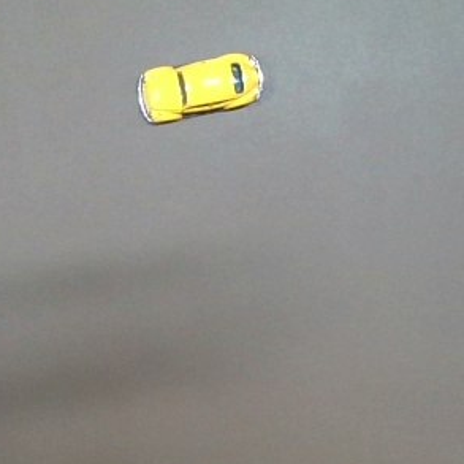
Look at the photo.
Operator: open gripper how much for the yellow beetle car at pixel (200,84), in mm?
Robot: 41 mm or so.
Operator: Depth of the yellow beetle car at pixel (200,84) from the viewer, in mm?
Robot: I'd say 525 mm.
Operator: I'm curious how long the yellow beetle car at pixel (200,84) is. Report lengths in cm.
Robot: close to 11.2 cm
